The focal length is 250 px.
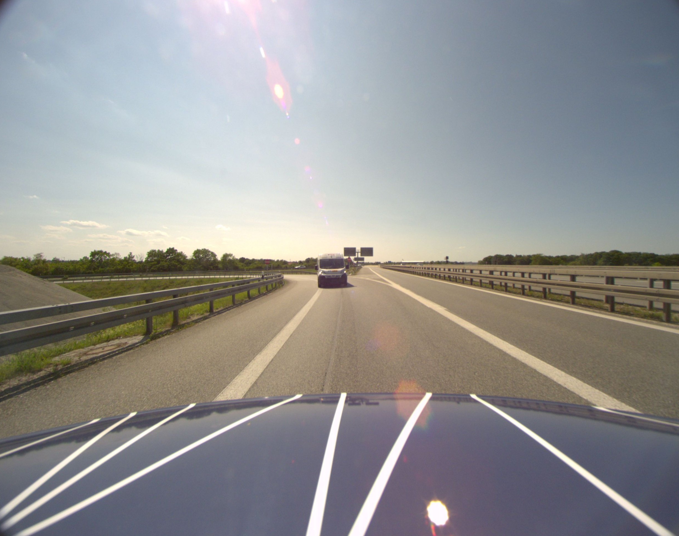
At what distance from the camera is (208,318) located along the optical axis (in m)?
8.58

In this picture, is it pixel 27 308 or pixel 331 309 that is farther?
pixel 27 308

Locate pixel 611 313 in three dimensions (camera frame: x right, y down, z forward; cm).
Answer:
(808, 133, 731)

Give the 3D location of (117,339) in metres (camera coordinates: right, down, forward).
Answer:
(-5.55, 1.79, 6.42)

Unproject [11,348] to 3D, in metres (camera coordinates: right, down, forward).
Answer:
(-4.38, 1.07, 3.45)

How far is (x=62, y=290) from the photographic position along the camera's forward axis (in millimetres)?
36395

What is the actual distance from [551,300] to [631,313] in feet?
8.88

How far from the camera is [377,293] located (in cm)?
1351

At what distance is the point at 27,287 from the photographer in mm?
31455

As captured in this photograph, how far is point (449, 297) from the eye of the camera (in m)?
11.3

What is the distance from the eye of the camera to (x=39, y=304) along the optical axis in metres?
30.0

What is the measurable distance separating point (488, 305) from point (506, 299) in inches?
79.5

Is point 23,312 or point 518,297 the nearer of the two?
point 518,297

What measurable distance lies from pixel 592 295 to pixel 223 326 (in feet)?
36.0

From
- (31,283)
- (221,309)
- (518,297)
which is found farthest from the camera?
(31,283)

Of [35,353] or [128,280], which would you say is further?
[128,280]

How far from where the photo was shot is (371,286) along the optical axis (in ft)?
57.9

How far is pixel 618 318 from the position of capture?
7.10m

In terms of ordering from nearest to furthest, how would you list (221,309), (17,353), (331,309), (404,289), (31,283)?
(17,353)
(331,309)
(221,309)
(404,289)
(31,283)

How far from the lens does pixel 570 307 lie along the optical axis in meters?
9.11

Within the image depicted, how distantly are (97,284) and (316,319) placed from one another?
81.5 meters

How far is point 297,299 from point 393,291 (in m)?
5.46

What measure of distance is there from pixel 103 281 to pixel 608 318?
3619 inches
